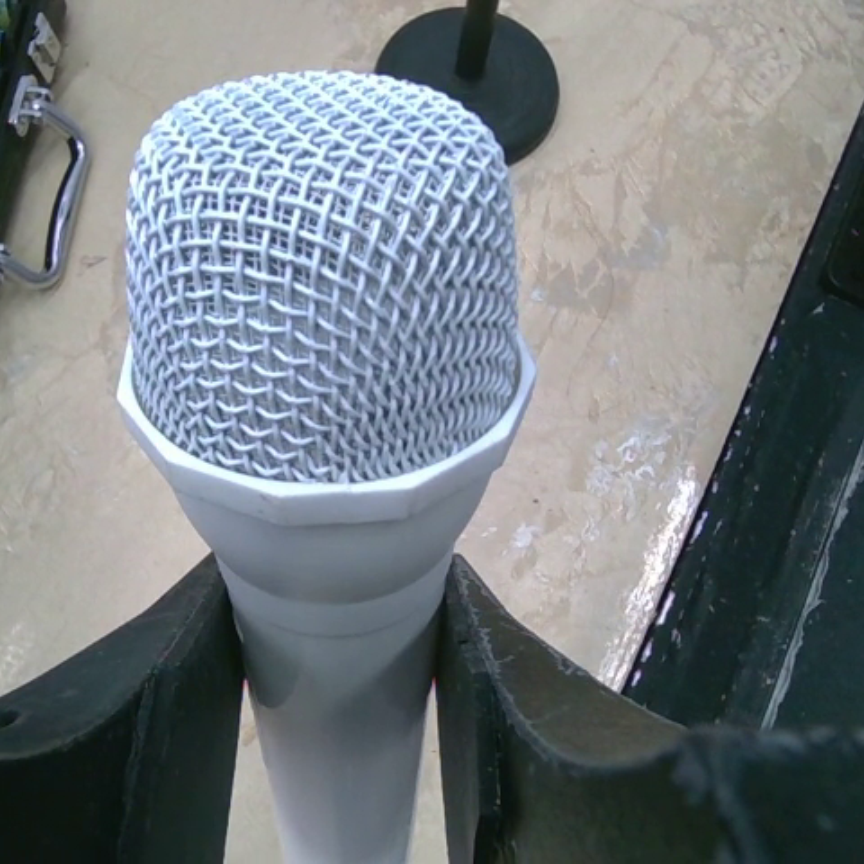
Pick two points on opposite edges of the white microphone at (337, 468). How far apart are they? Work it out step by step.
True span ≈ 3.6 cm
Edge pixels: (161, 468), (495, 468)
Span in the image = 495 − 161 = 334 px
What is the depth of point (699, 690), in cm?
36.3
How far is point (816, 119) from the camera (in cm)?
46.7
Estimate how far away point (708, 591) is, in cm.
37.8
